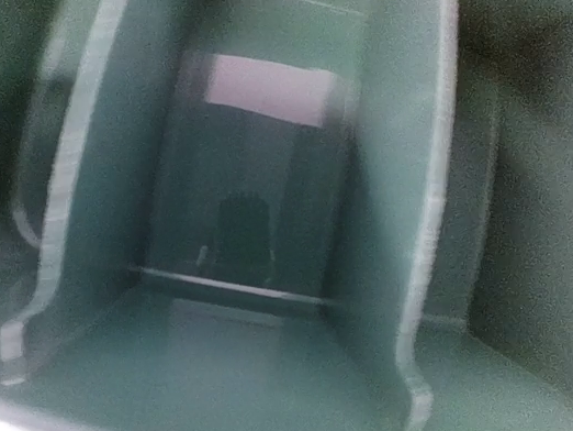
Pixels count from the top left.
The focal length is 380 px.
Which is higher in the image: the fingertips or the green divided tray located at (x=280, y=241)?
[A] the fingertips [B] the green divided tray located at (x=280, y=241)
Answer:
B
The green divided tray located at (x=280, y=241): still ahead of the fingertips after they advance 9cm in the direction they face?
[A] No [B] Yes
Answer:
A
